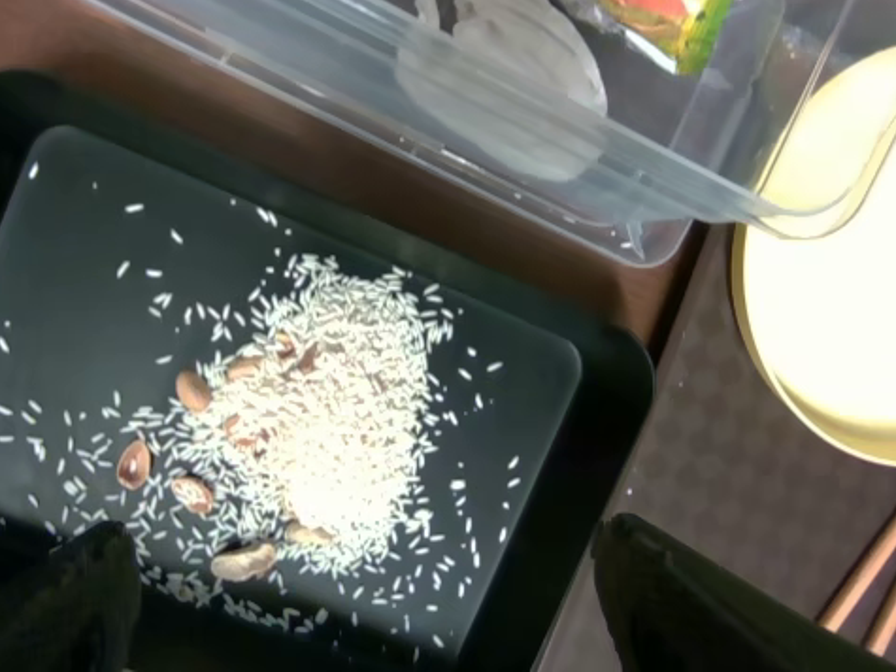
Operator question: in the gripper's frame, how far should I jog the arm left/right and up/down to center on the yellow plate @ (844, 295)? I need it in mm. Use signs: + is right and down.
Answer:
+225, +36
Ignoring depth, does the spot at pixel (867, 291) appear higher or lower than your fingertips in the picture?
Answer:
higher
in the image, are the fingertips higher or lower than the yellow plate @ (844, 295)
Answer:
lower
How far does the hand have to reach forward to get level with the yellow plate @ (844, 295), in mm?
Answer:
191
